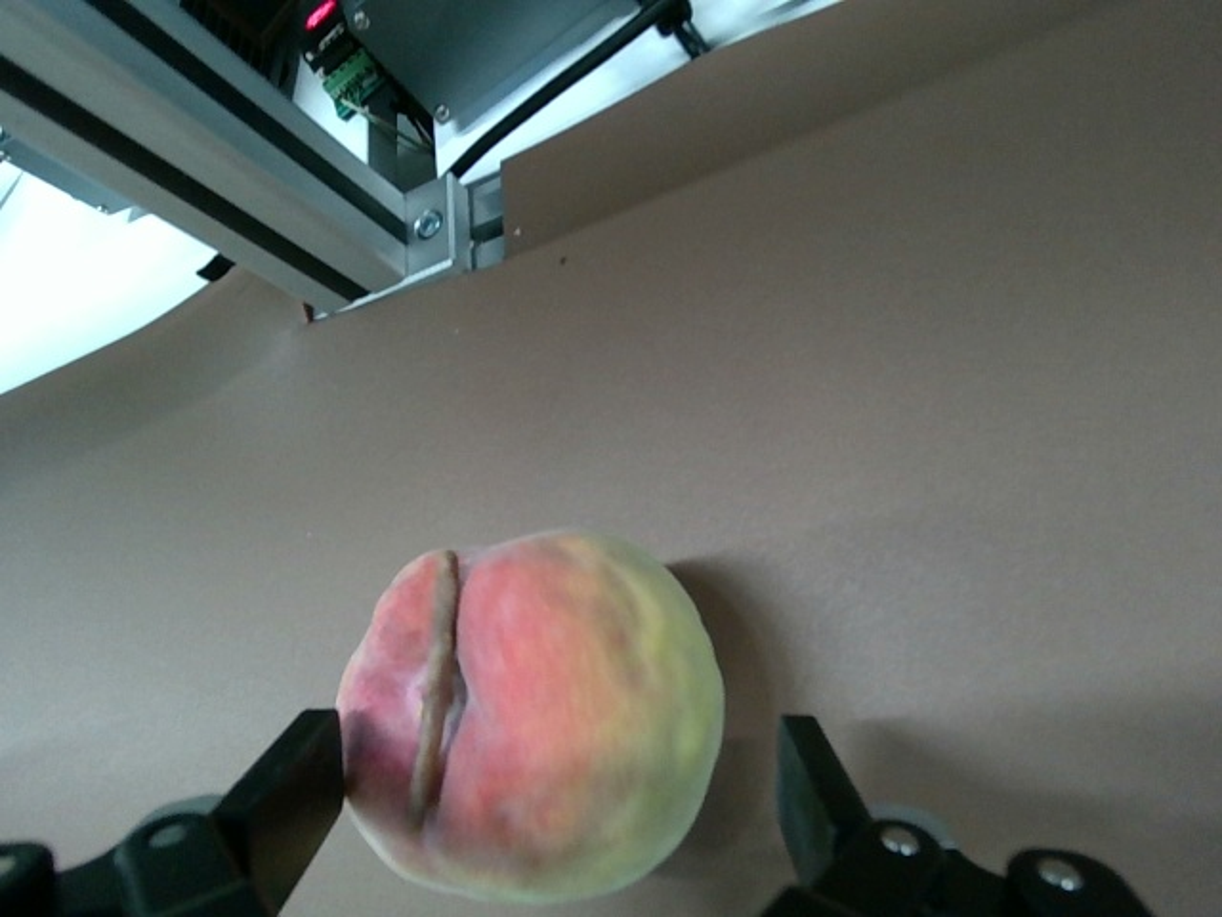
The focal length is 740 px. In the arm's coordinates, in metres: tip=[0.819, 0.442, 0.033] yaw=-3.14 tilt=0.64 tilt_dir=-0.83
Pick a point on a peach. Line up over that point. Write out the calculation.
Peach: pixel (535, 746)
Going straight down, the gripper lands at: (567, 730)
Offset right in the image ≈ 0.010 m (as if seen from straight overhead; perspective puts the point's pixel left of the landing spot)
Offset up in the image ≈ -0.002 m
Image right, in the arm's axes = (cos(yaw), sin(yaw)) = (cos(-3.14), sin(-3.14)) = (-1.000, -0.002)
Image up, in the arm's axes = (-sin(yaw), cos(yaw)) = (0.002, -1.000)
Move = offset right * image right + offset up * image up = 0.010 * (-1.000, -0.002) + (-0.002) * (0.002, -1.000) = (-0.010, 0.002) m
Target = tip + move = (0.819, 0.442) + (-0.010, 0.002) = (0.809, 0.444) m
Distance to move = sqrt((-0.010)^2 + 0.002^2) = 0.010 m
Lined up already (within 0.02 m)? 0.010 < 0.02, so yes
